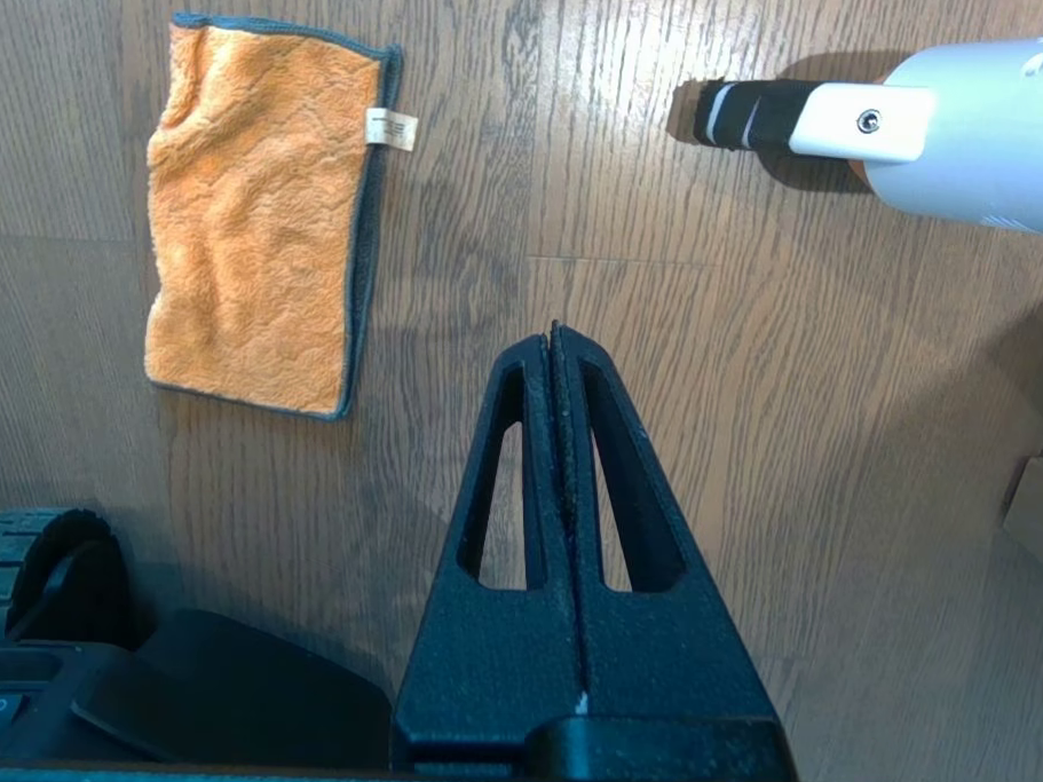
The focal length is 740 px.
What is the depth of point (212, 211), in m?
0.46
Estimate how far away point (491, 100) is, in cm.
43.3
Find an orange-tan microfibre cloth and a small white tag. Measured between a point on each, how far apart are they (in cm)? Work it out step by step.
Orange-tan microfibre cloth: at (261, 160), depth ≈ 44.2 cm
Small white tag: at (388, 126), depth ≈ 43.5 cm
Difference in the image plane ≈ 7.9 cm
Depth difference = 44.2 - 43.5 = 0.7 cm
Distance = √(difference in the image plane² + depth difference²) = √(7.9² + 0.7²) = 7.9 cm
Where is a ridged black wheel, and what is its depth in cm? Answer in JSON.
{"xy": [12, 550], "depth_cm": 45.7}
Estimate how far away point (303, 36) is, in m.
0.41
